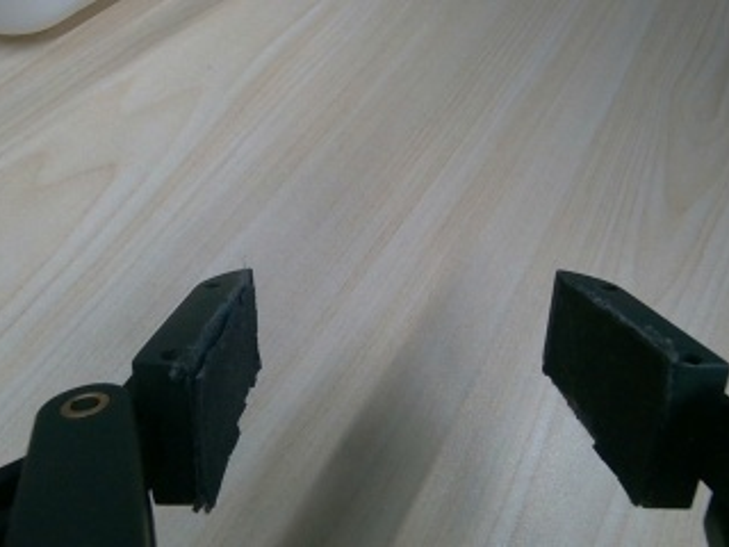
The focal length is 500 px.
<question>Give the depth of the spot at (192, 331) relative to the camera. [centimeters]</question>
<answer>7.4 centimeters</answer>
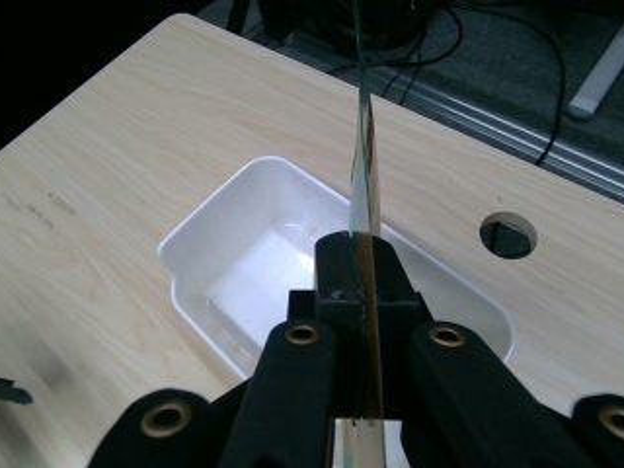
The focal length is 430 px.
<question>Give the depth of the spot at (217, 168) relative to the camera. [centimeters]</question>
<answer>46.3 centimeters</answer>
